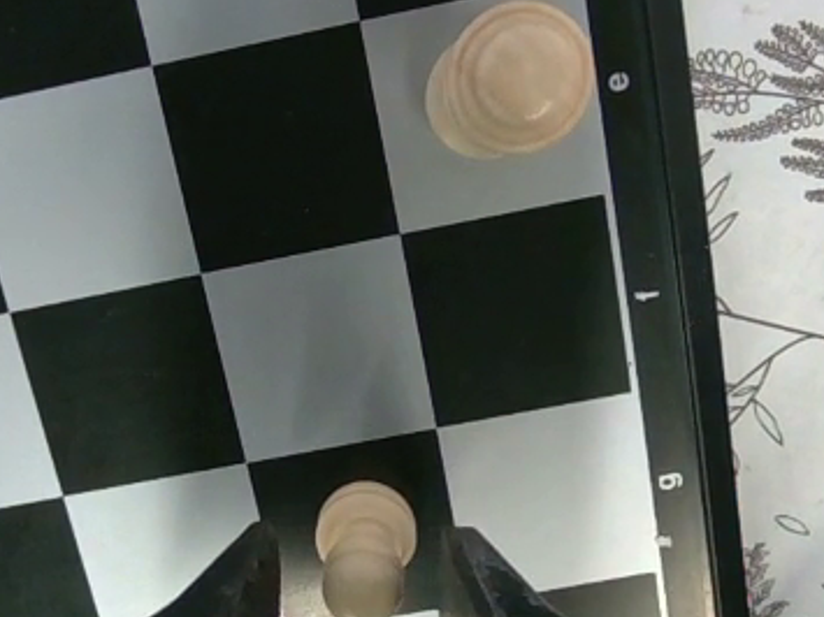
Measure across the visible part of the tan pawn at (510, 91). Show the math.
Physical span ~ 1.5 cm
Edges: (496, 7), (520, 151)
Span in the image = sqrt((520 - 496)**2 + (151 - 7)**2) = 146 px
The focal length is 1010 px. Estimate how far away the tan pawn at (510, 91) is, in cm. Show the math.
Distance = focal length * physical span / span in the image = 1010 * 1.5 / 146 = 10.4 cm
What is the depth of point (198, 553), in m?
0.169
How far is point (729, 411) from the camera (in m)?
0.178
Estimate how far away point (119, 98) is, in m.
0.150
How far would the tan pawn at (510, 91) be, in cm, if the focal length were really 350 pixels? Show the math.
Distance = focal length * physical span / span in the image = 350 * 1.5 / 146 = 3.6 cm
